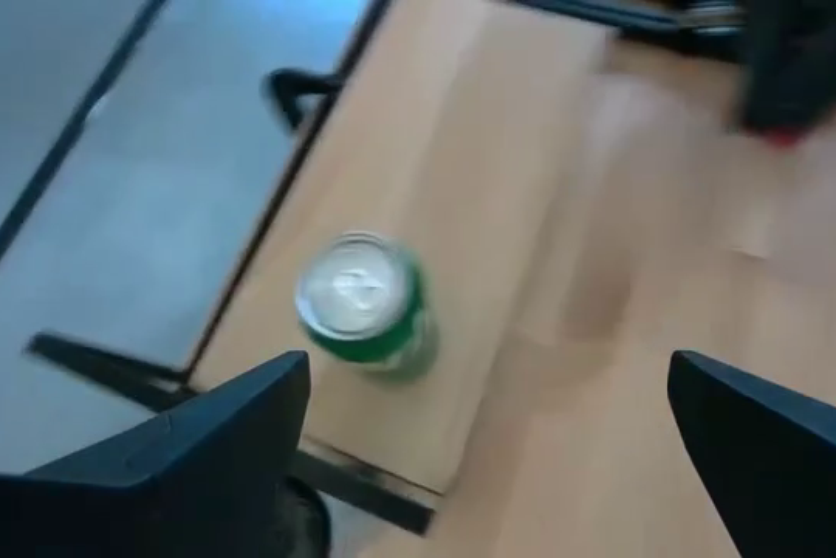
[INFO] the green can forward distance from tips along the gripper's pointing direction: 11.6 centimeters
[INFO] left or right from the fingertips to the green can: left
